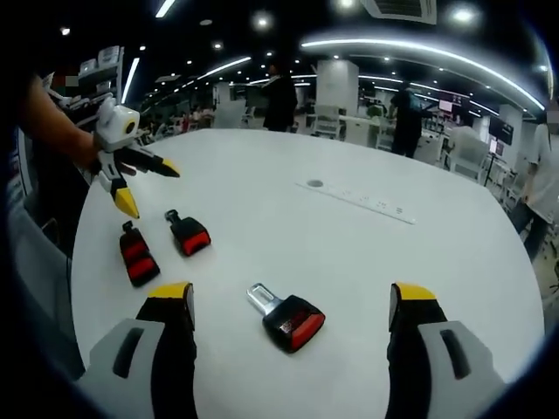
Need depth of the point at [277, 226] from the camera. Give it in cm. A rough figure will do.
33 cm
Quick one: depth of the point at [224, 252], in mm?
266 mm
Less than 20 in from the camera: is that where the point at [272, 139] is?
no
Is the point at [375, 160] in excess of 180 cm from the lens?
no
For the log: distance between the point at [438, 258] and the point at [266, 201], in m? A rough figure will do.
0.37 m
